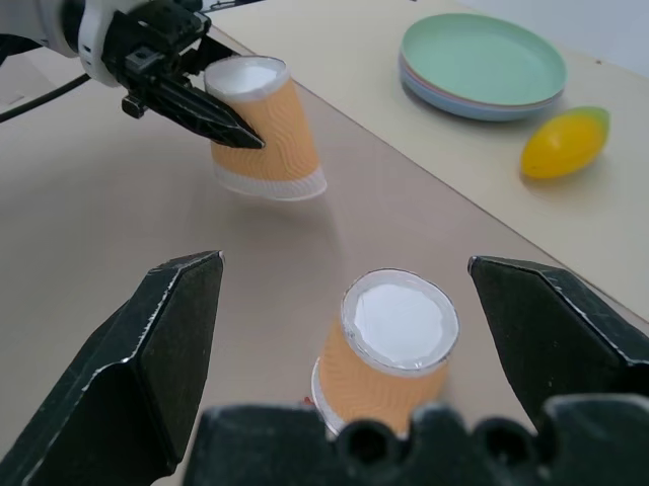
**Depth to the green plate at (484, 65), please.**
0.495 m

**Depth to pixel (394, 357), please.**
0.168 m

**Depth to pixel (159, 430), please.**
0.063 m

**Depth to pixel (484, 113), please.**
0.419 m

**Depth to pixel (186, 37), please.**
0.250 m

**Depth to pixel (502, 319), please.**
0.088 m

